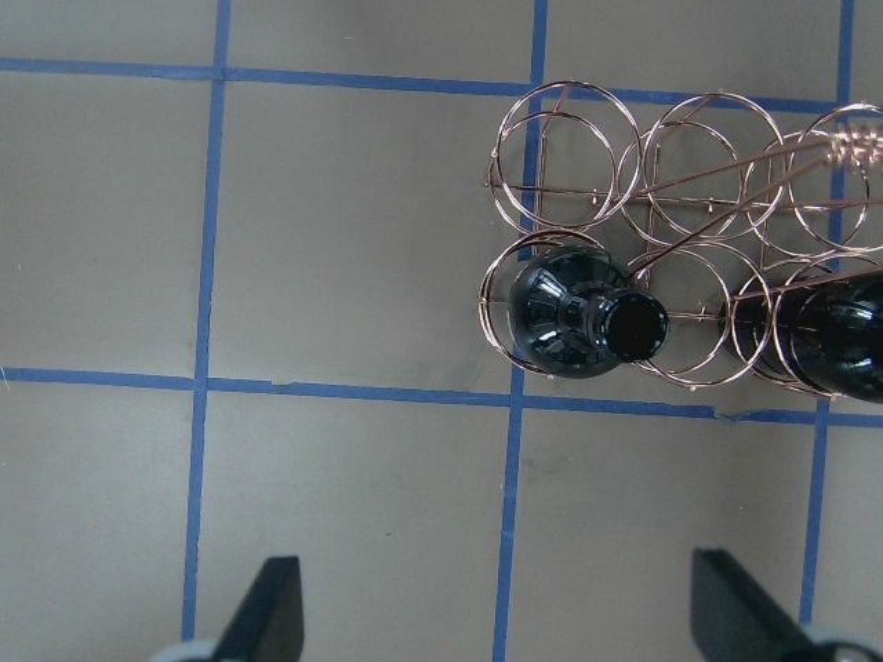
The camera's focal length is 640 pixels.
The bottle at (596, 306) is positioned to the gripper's right.
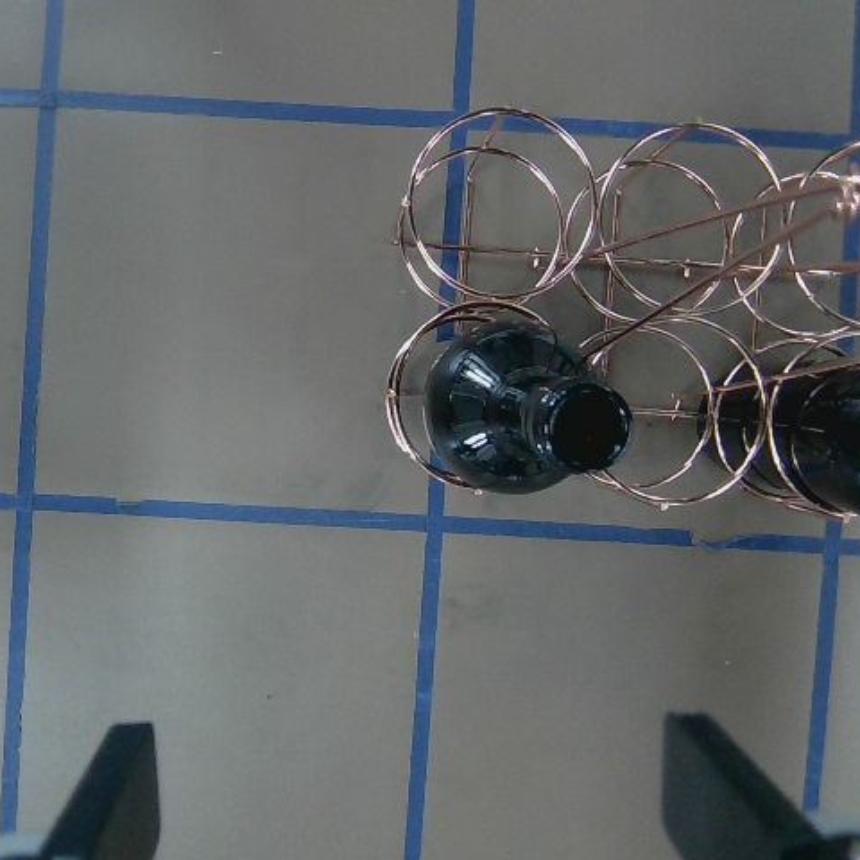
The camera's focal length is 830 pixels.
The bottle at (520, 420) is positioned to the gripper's right.
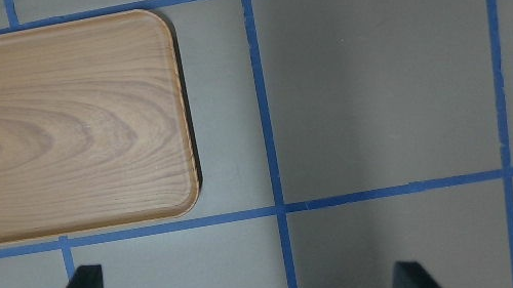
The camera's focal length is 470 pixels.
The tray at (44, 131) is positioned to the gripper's left.
